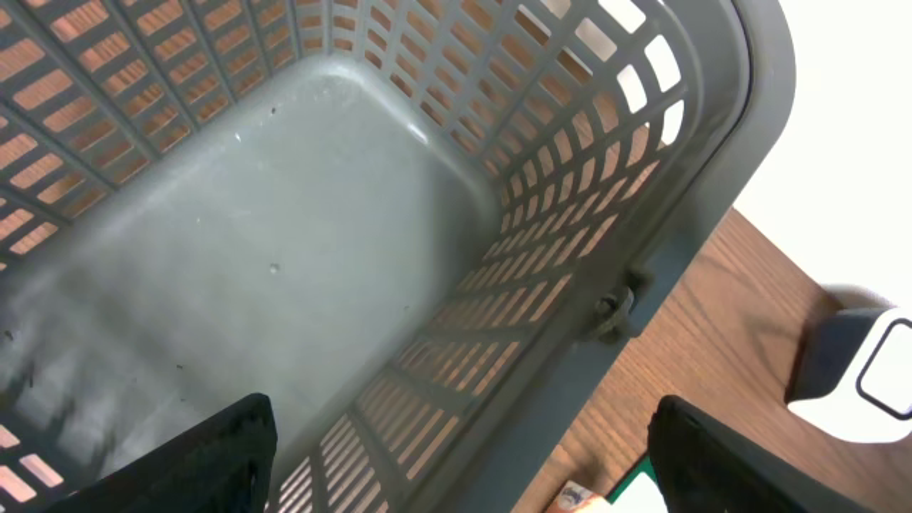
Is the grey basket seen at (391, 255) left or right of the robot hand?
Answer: left
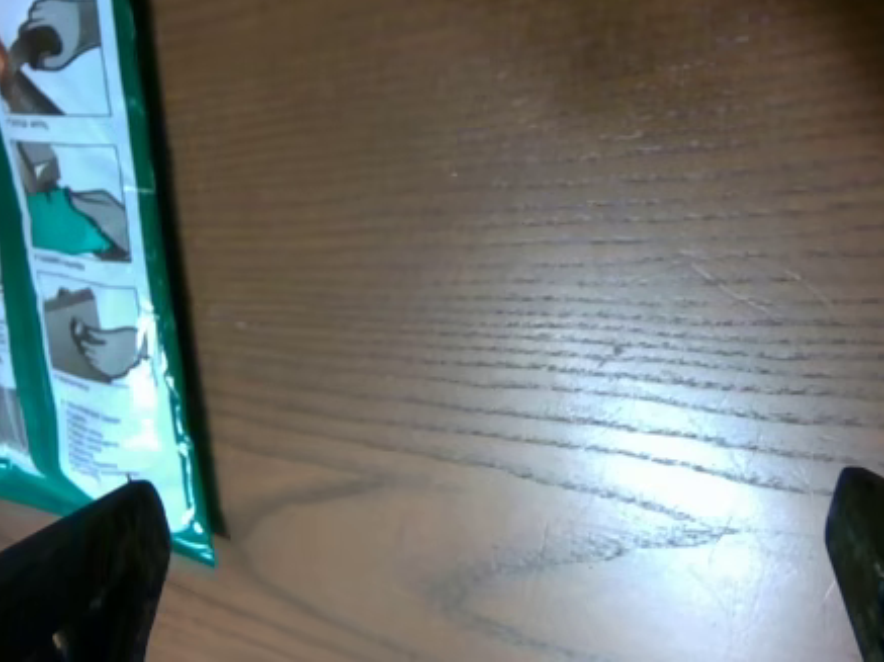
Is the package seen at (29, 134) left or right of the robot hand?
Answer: left
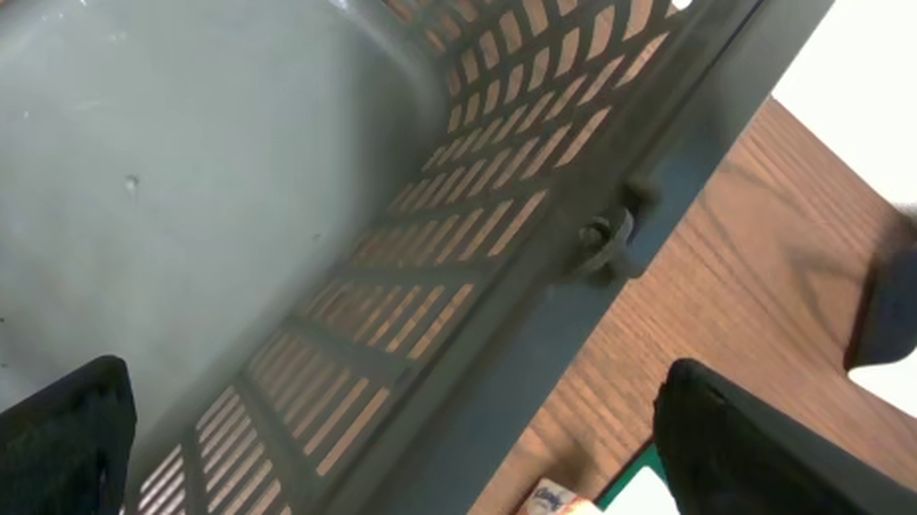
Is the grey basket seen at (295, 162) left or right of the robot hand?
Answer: left
